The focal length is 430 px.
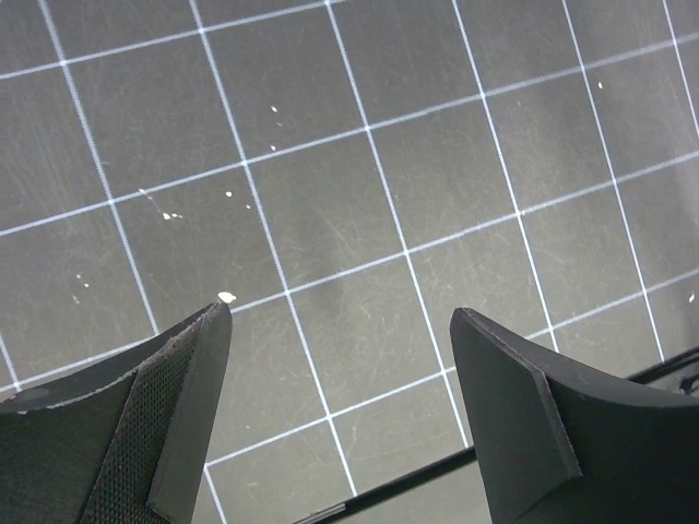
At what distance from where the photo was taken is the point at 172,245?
0.330 m

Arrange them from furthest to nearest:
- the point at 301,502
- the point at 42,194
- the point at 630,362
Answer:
1. the point at 630,362
2. the point at 301,502
3. the point at 42,194

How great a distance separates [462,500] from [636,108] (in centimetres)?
39.4

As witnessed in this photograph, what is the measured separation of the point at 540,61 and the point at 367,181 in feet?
0.643

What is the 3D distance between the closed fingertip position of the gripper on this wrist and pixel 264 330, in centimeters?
20.7

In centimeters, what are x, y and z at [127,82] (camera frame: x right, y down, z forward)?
(-17.0, -13.9, 32.4)

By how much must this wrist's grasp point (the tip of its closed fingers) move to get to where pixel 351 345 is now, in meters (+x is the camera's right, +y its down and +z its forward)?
(0.004, 0.049, 0.206)

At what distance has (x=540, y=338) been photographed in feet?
1.265

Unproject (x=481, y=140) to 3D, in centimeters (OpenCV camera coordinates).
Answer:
(11.4, -10.9, 37.4)

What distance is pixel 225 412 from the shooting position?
33.8cm

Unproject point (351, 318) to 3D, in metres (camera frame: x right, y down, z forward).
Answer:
(0.000, 0.045, 0.355)

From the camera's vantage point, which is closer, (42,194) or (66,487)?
(66,487)

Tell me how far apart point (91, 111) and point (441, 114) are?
0.278 m

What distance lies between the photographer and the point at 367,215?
357 millimetres

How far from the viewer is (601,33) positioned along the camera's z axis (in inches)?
15.50

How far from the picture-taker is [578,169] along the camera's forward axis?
0.391m

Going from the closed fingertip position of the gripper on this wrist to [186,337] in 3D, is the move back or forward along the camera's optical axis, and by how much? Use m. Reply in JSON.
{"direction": "back", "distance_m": 0.038}

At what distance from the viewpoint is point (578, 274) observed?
15.43 inches

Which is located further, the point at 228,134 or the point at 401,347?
the point at 401,347

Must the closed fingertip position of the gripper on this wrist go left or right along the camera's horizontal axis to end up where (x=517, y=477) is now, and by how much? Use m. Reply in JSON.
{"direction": "right", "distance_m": 0.040}

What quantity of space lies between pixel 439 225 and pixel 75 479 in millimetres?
333

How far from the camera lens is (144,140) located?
326 millimetres

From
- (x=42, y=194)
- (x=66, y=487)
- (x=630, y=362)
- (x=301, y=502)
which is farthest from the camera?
(x=630, y=362)

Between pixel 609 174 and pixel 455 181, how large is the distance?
15.4 centimetres

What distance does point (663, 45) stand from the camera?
40.5cm

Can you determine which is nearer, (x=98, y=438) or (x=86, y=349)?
(x=98, y=438)
